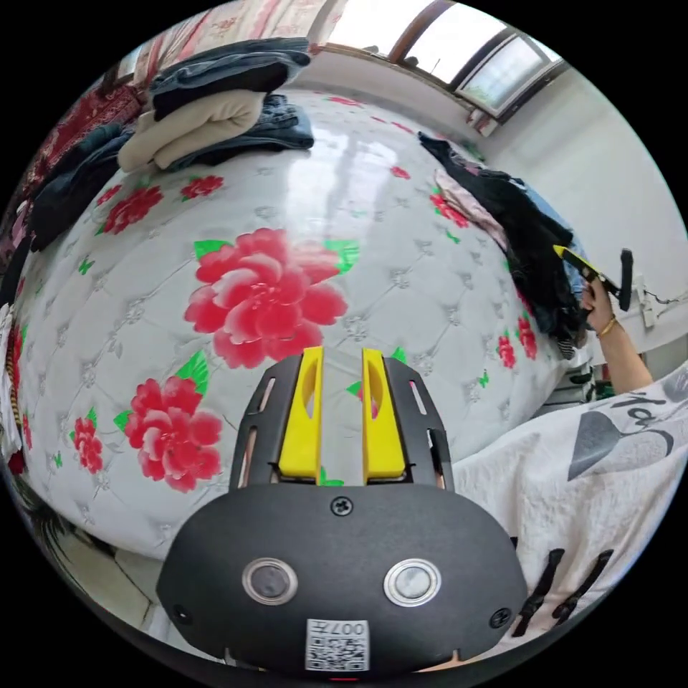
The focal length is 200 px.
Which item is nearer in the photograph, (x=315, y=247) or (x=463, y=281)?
(x=315, y=247)

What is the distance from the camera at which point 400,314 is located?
0.262 meters

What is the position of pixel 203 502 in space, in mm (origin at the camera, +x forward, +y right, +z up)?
(139, -147, -157)

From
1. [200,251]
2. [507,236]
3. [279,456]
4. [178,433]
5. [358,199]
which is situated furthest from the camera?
[507,236]

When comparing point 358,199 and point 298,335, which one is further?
point 358,199

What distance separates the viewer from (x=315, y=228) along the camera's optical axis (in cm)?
25.8

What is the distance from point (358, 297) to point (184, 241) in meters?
0.253

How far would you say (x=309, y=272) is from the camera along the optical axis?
23.6cm

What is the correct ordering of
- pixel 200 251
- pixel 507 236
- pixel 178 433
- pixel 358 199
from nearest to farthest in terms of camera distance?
pixel 178 433 < pixel 200 251 < pixel 358 199 < pixel 507 236

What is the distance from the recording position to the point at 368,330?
0.240m

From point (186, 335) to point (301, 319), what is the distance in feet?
0.423

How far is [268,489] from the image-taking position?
0.048 meters

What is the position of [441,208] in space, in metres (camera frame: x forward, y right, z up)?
(0.397, 0.234, 0.349)

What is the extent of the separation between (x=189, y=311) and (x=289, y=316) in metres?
0.116

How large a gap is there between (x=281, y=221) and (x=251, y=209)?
5.4 cm

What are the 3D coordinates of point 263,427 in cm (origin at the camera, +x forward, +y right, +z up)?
(7.2, -3.3, -3.1)

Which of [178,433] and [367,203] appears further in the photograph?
[367,203]

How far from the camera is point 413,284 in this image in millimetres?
287

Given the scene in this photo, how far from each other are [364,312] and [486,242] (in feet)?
1.612

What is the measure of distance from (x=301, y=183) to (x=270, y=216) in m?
0.112

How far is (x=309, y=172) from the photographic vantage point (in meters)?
0.295

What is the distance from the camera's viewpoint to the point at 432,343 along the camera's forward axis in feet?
0.886

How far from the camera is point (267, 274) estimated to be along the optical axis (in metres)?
0.219
